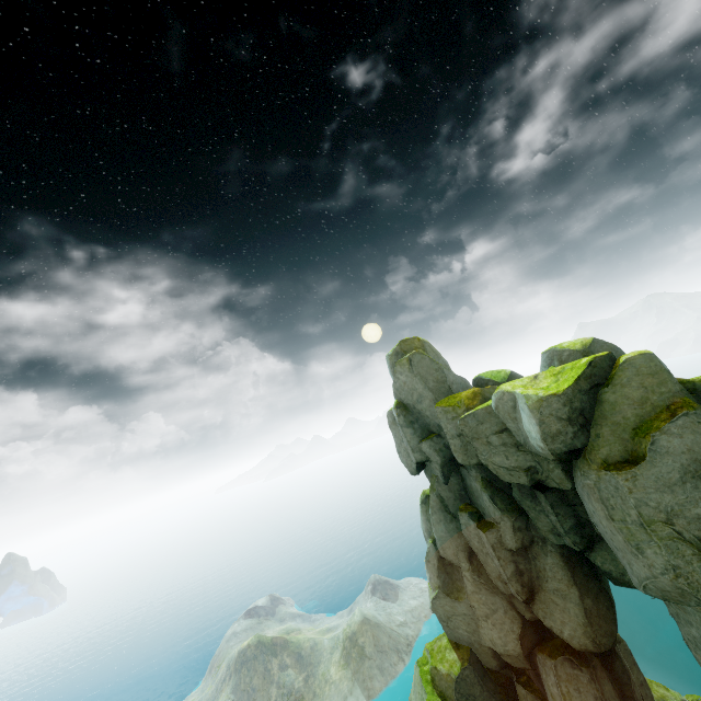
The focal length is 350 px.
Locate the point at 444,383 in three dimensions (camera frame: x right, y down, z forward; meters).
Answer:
(4.17, 1.49, 15.59)

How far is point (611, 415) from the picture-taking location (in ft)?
28.5

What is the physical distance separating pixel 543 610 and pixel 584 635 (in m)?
1.26

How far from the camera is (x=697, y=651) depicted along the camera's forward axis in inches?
311

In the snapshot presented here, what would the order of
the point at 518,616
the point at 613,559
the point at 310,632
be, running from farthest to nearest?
the point at 310,632, the point at 518,616, the point at 613,559

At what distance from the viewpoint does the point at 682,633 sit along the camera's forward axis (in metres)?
8.23

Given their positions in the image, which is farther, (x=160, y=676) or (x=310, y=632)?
(x=160, y=676)

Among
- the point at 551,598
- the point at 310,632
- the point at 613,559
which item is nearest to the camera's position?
the point at 613,559

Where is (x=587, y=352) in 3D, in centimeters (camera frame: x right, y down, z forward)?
(800, 6, 1183)

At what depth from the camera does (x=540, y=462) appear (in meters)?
10.5

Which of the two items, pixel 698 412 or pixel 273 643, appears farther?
pixel 273 643

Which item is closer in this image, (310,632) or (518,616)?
(518,616)

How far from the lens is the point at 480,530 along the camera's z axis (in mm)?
13430

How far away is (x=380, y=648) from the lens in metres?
42.6

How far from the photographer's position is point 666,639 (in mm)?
38062

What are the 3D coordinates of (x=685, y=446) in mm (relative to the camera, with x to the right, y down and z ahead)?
(7216, 2067, 7559)

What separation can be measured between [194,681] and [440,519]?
92251 mm

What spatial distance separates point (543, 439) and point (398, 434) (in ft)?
28.3

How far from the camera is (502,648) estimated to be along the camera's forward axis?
14.0m

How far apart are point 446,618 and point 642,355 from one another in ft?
47.5

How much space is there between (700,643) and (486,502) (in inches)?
249

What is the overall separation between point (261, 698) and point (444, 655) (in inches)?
1587

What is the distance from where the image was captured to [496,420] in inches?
443
